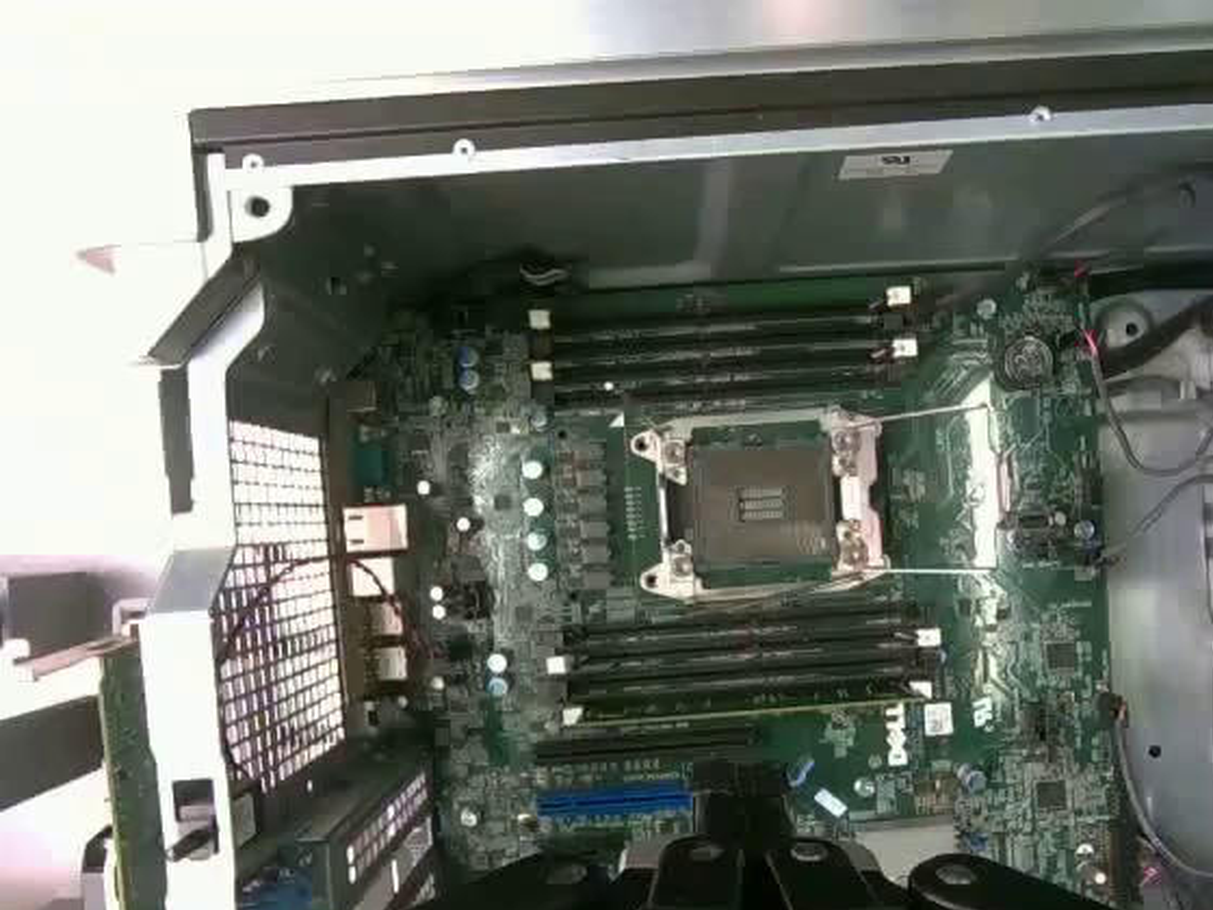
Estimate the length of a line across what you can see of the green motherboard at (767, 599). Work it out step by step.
True size ≈ 28.7 cm
Edge pixels: (415, 616), (1103, 583)
Size in pixels = √((1103 − 415)² + (616 − 583)²) = 689 px
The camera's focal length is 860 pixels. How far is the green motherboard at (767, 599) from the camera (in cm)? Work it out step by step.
Depth = focal length × true size ÷ size in pixels = 860 × 28.7 ÷ 689 = 35.8 cm
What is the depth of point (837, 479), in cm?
35.3
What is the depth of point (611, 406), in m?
0.352
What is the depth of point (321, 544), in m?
0.307
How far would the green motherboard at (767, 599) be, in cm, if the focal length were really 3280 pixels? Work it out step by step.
Depth = focal length × true size ÷ size in pixels = 3280 × 28.7 ÷ 689 = 136.6 cm
